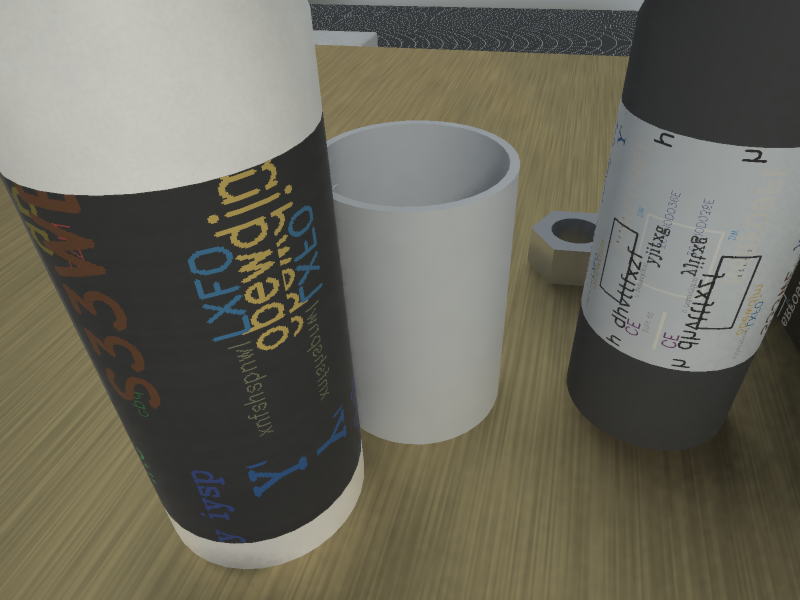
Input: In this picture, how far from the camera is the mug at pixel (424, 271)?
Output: ~16.8 cm
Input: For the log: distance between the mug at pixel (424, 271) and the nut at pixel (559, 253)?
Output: ~13.3 cm
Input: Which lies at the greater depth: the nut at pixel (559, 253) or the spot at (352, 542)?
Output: The nut at pixel (559, 253)
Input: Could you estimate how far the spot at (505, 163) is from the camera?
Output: ~18.8 cm
